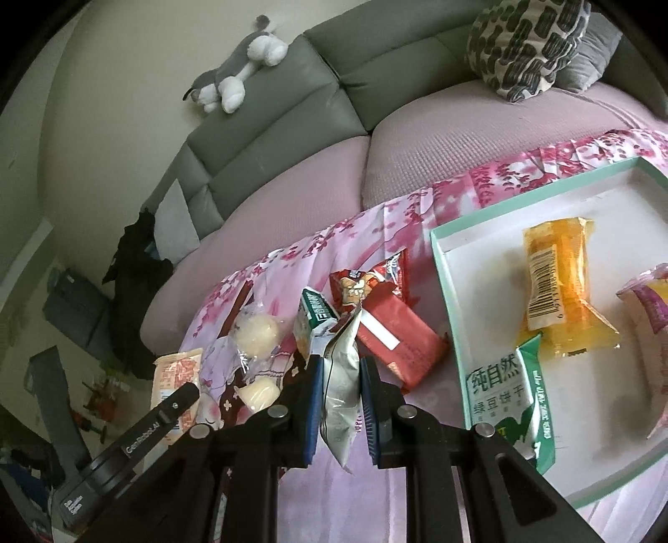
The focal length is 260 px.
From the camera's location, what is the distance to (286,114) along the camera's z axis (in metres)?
0.795

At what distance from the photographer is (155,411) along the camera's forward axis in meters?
0.124

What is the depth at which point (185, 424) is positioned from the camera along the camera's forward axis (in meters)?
0.173

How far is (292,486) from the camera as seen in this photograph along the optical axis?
0.175 metres

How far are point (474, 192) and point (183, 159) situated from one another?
1.403 metres

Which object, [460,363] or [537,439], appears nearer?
[537,439]

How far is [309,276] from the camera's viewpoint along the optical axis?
33.6 cm

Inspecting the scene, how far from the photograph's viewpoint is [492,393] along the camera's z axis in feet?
0.380

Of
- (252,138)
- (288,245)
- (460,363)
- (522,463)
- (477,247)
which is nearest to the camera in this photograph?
(522,463)

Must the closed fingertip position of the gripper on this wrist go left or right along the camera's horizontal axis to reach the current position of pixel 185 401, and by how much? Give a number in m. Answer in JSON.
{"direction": "left", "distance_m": 0.127}

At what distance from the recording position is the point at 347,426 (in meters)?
0.108

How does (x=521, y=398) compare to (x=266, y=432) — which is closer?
(x=266, y=432)

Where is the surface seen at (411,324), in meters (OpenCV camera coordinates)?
(0.050, 0.020, 0.170)

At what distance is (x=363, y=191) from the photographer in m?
0.490

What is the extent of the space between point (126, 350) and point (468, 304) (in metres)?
1.604

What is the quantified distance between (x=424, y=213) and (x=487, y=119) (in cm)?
25.9

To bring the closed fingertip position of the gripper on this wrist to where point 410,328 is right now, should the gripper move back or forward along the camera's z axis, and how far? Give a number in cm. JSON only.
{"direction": "forward", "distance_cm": 4.1}

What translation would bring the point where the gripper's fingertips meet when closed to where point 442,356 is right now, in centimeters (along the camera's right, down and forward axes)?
(7.0, 0.5, 3.4)

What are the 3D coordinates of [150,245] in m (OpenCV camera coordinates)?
(-1.131, -0.297, 1.217)

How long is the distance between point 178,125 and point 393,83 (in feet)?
3.905

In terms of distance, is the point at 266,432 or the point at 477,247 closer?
the point at 266,432

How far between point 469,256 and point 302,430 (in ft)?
0.665

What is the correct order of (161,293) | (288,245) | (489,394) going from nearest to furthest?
1. (489,394)
2. (288,245)
3. (161,293)

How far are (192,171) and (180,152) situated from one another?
0.544 feet

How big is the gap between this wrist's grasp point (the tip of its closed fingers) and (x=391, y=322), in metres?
0.058

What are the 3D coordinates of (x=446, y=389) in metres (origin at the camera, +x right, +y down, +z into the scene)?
(0.075, 0.066, 0.160)

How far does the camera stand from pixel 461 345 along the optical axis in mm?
155
